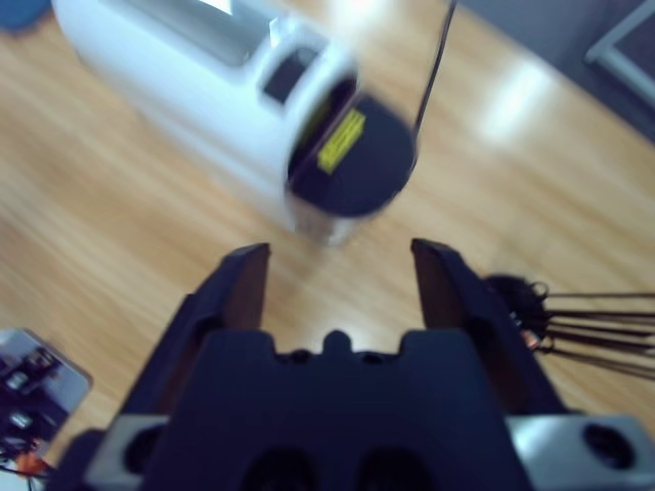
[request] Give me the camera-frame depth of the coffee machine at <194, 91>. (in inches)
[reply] Around 7.4 in.
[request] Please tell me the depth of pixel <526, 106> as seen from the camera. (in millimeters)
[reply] Around 427 mm.
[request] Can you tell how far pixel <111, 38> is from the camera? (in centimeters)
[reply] Around 18.9 cm.
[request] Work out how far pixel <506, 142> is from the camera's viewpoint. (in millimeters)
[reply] Around 418 mm.
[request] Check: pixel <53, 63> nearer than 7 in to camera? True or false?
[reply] False.
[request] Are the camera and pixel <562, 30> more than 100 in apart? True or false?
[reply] False.
